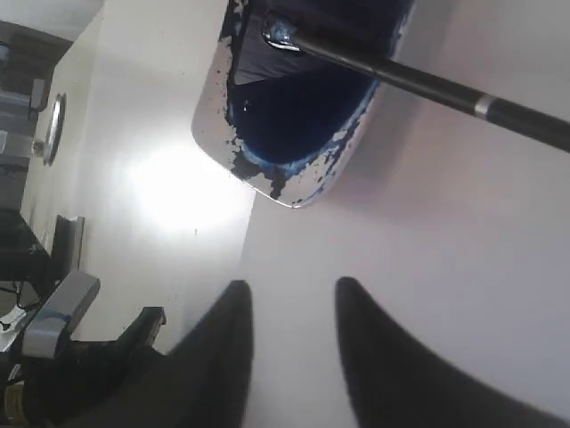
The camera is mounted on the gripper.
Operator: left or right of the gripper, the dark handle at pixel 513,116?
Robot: right
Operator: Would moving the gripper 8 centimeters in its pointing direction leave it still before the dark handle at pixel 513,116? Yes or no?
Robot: no
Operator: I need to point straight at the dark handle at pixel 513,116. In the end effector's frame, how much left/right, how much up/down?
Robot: 8.1 centimeters to the right / 4.4 centimeters up
